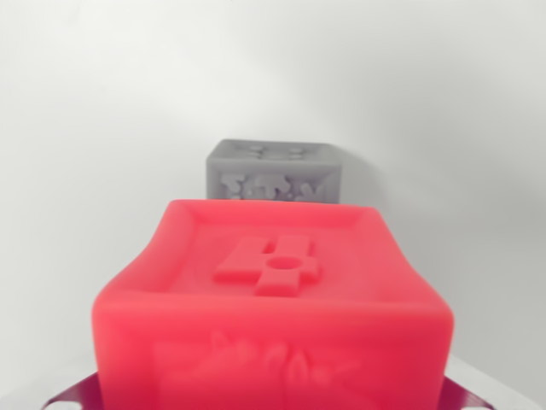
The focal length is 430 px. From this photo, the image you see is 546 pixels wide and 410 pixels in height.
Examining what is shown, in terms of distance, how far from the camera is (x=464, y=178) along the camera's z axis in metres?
0.23

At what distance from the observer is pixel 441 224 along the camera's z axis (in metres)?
0.23

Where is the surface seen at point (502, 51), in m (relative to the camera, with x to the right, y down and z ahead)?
(0.107, -0.074, 0.209)

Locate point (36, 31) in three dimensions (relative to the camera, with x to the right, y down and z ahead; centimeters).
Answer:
(-11.7, -8.4, 20.9)

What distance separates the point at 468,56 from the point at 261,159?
11.7cm

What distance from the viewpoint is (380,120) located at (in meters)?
0.22

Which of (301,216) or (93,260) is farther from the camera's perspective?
(93,260)

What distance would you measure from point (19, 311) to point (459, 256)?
25.2 centimetres

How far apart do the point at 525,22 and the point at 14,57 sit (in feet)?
0.81

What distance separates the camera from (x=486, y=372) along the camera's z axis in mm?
260

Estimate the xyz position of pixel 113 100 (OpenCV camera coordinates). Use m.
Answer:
(-0.083, -0.053, 0.217)

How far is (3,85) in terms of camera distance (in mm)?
216

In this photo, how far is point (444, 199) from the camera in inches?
9.05

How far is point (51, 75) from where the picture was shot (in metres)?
0.21

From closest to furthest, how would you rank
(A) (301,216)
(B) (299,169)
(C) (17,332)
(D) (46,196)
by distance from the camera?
(A) (301,216)
(B) (299,169)
(D) (46,196)
(C) (17,332)

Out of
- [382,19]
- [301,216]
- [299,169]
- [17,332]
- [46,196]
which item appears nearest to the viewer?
[301,216]

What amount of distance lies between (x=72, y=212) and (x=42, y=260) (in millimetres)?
35

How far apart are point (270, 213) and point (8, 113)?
18.2 centimetres

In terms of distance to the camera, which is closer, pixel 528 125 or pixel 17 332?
pixel 528 125

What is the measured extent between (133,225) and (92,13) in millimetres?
107

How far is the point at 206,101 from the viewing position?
0.711 ft

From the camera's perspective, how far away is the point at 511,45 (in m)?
0.21

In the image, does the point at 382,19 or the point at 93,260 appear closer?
the point at 382,19
